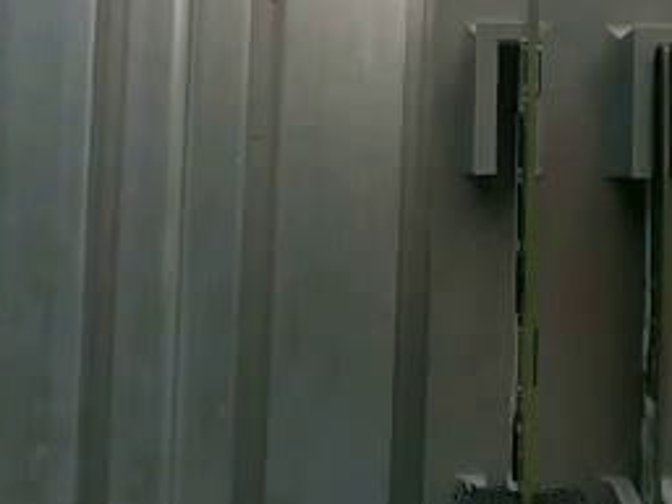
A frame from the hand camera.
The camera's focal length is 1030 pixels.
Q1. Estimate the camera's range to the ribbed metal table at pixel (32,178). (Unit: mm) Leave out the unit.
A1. 272

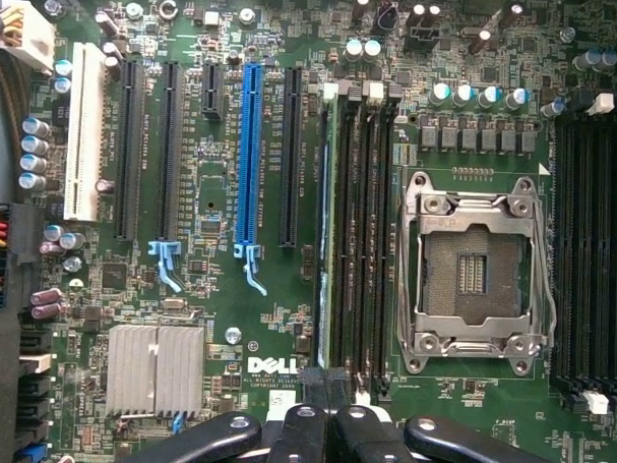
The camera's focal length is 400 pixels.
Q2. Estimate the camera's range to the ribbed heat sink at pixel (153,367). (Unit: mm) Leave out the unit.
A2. 196

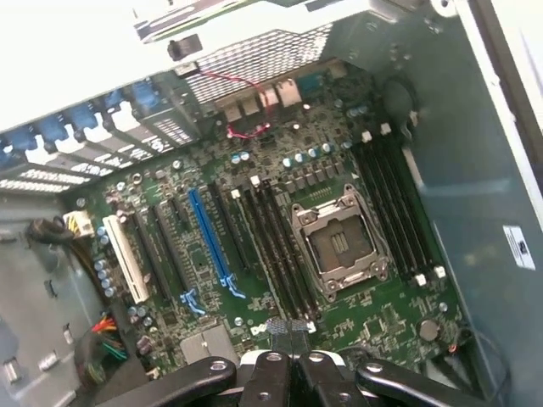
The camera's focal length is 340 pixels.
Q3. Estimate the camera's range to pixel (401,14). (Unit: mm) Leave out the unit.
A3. 203

